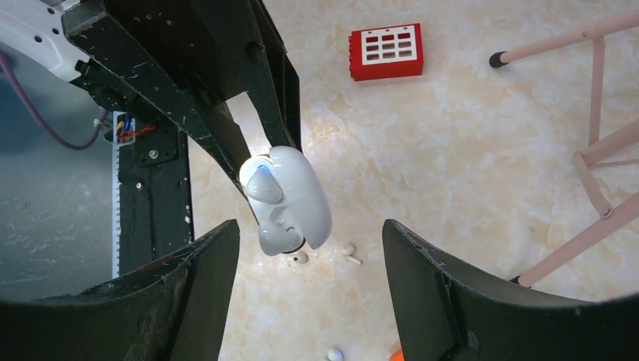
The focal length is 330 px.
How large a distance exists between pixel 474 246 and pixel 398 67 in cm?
25.6

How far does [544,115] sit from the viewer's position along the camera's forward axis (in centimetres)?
42.0

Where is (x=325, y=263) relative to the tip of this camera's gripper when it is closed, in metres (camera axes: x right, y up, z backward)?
(0.011, -0.085, -0.277)

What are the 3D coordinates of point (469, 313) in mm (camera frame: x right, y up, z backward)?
(31, -27, -67)

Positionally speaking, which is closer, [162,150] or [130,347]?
[130,347]

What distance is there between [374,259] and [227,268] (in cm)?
31.4

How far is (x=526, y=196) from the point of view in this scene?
0.400 m

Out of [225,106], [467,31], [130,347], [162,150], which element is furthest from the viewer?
[162,150]

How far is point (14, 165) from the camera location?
55.8 cm

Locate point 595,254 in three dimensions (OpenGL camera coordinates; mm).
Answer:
(318, -83, -371)

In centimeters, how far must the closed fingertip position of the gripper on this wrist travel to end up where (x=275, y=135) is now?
5.1

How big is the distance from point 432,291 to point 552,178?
408mm

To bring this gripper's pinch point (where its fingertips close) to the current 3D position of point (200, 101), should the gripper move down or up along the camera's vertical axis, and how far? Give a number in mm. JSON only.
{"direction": "up", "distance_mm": 61}

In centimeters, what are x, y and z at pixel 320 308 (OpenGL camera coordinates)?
(0.1, -16.0, -41.3)

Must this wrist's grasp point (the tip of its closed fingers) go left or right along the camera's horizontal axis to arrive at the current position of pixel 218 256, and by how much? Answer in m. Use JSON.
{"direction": "left", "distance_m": 0.031}

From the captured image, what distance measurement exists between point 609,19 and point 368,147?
268mm

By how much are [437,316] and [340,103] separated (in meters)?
0.423

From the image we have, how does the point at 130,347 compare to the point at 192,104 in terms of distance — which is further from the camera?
the point at 192,104

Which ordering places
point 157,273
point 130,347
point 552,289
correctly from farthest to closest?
point 552,289 > point 157,273 > point 130,347

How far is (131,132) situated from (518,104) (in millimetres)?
580

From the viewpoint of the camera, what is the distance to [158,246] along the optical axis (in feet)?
1.554

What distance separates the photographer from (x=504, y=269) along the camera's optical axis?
0.385m

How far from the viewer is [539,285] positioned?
37.4 centimetres

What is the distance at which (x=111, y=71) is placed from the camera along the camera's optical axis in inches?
5.41

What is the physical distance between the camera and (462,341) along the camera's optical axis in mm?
70

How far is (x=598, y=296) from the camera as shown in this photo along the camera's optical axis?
0.360 m
